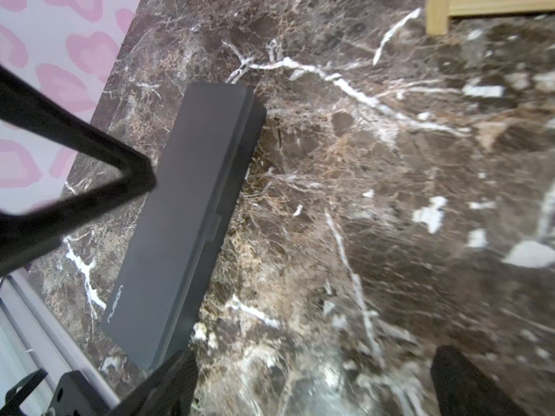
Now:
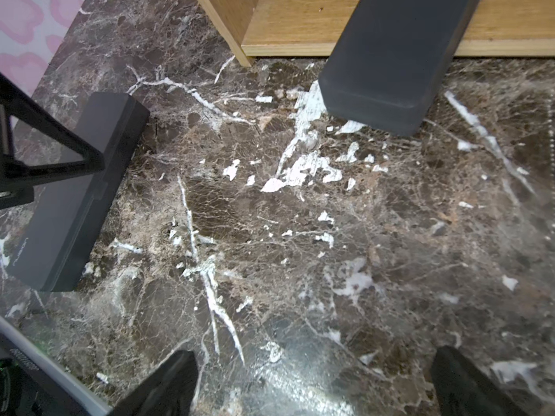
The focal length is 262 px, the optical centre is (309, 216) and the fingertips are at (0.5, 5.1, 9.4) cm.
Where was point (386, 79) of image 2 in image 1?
out of view
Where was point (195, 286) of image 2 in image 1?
[385, 411]
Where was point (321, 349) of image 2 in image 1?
out of view
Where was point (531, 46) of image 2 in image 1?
out of view
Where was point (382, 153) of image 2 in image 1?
out of view
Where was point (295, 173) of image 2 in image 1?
out of view
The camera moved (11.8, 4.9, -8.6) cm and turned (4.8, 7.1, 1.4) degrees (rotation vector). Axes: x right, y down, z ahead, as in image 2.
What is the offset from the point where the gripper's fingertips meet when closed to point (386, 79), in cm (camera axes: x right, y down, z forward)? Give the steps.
Match in image 1: out of view, so can't triangulate
Depth by eye ≈ 15.4 cm
Right of the camera ≈ 4.6 cm
Down from the camera ≈ -7.5 cm
From the fingertips = (right, down, depth) - fingertips = (4.6, -7.5, 15.4) - (0.5, 5.1, 9.4) = (4.1, -12.6, 6.0) cm
Would closing now pinch that exact spot? no
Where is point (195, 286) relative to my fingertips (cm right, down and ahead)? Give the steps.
Match in image 1: (385, 411)
Lens distortion: small
Without the rotation = (385, 411) rotated by (-4.8, -7.1, -1.4) degrees = (360, 439)
Disparity in x = 360 - 195 = 165 px
Pixels from centre = 360 - 309 = 51 px
Depth = (focal length × move right - pixels from centre × move ahead) / disparity = (262 × 11.8 - 51 × (-8.6)) / 165 = (3091.6 - (-438.6)) / 165 = 3530.2 / 165 = 21.4 cm
Right of the camera ≈ -9.2 cm
Down from the camera ≈ 5.3 cm
From the fingertips = (right, down, depth) - fingertips = (-9.2, 5.3, 21.4) - (0.5, 5.1, 9.4) = (-9.7, 0.2, 12.0) cm
Would closing now pinch that exact spot? no
